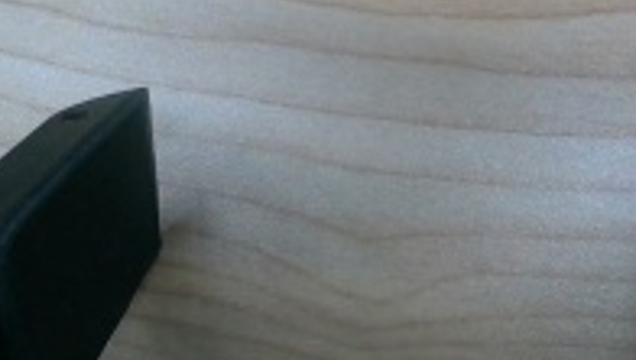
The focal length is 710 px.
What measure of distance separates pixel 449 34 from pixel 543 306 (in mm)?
60

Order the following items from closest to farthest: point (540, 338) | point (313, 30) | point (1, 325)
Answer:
point (1, 325)
point (540, 338)
point (313, 30)

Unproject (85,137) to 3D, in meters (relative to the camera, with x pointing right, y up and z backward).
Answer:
(-0.027, 0.005, -0.086)

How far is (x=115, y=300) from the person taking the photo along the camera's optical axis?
95mm

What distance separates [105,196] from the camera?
0.291ft

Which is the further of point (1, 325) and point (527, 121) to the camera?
point (527, 121)

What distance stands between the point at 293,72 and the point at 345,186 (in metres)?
0.028

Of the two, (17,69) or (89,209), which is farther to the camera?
(17,69)

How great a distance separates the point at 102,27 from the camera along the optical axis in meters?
0.160

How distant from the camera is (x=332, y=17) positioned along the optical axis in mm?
155

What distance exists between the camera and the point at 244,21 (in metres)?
0.157

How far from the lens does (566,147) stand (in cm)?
14.3

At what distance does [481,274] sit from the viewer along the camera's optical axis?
0.453 ft

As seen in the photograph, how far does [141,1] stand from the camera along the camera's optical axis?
0.527 feet

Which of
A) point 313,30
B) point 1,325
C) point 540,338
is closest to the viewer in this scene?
point 1,325

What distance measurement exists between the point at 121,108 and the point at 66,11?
0.265 feet

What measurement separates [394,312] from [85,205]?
0.233ft

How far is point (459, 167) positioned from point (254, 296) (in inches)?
1.90

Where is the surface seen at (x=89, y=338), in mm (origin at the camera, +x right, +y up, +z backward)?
(-27, -19, -88)

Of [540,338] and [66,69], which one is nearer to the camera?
[540,338]

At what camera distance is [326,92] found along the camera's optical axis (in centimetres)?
15.1

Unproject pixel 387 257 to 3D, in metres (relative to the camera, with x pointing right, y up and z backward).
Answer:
(0.014, -0.015, -0.140)
